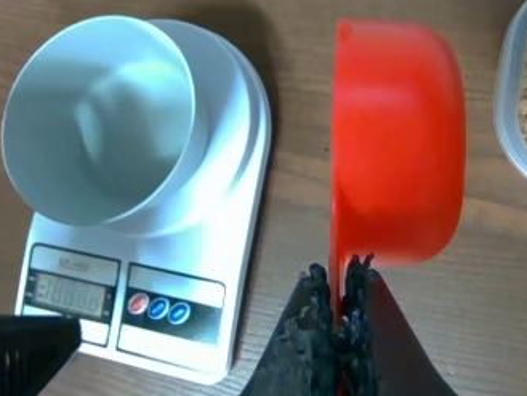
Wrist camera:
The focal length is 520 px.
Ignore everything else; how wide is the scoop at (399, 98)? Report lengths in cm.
About 2.7 cm, judging by the image.
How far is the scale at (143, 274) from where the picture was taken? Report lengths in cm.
Looks like 32.7 cm.
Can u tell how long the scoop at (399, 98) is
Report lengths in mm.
close to 53 mm
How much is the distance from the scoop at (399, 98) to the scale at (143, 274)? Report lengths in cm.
About 27.5 cm, straight-line.
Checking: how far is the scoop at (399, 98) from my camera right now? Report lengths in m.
Looks like 0.104 m.
